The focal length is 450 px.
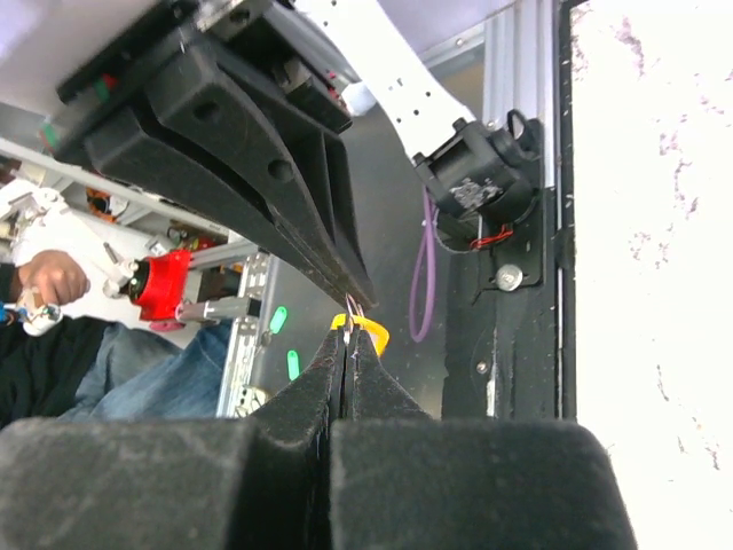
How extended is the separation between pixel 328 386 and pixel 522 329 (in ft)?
1.337

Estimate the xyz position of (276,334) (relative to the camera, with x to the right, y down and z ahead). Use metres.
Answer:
(-0.152, 0.093, 0.737)

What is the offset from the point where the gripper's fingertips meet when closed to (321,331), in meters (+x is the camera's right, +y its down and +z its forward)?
(-0.065, 0.061, 0.518)

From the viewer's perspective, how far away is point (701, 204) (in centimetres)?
38.7

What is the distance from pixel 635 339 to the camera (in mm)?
394

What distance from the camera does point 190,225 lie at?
2.030 metres

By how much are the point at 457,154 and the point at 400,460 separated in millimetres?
398

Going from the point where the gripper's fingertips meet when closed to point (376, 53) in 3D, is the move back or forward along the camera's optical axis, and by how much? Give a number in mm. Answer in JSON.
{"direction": "forward", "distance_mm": 256}

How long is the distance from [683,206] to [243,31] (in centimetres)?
41.1

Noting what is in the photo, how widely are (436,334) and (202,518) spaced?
1.680ft

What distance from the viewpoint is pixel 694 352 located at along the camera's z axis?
1.189ft

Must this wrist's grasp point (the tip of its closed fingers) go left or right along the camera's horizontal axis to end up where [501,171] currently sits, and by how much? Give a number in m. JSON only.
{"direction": "right", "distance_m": 0.123}

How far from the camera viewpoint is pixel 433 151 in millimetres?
408

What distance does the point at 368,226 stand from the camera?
66.2cm

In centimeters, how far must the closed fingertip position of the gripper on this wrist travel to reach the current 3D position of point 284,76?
9.6

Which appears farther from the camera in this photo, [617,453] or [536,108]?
[536,108]

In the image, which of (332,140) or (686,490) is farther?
(686,490)

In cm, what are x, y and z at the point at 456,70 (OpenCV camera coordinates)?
(12.4, -29.5, 63.8)

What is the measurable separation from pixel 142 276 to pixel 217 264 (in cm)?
16.7

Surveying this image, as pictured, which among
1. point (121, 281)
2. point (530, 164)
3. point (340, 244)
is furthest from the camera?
point (121, 281)

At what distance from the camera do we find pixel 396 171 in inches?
25.69

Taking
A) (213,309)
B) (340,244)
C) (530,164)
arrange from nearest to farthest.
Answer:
(340,244), (530,164), (213,309)

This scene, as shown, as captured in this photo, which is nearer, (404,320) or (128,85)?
(128,85)

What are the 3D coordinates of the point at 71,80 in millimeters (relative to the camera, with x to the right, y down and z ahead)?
(-83, -55, 124)

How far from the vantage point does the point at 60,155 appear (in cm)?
13.0

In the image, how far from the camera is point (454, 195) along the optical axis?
41.0 centimetres

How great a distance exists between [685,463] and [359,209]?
496 mm
